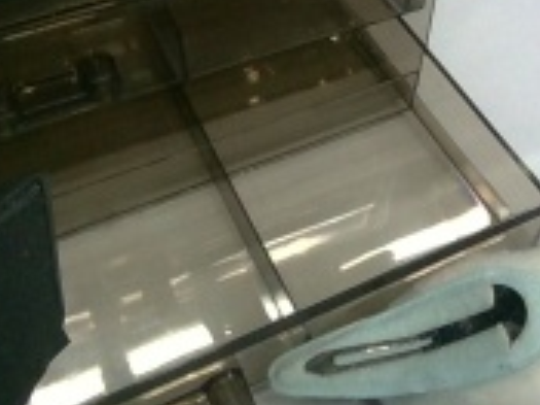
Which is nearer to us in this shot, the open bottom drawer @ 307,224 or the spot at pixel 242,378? the spot at pixel 242,378
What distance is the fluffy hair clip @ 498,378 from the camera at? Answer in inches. 5.7 inches.
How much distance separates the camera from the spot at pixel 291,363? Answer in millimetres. It's 162 millimetres away.
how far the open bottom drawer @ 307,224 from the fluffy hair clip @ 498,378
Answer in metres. Somewhere around 0.079 metres.
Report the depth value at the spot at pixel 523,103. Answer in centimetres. Maybe 23.2 centimetres.
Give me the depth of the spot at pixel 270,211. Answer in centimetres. It's about 20.8 centimetres away.
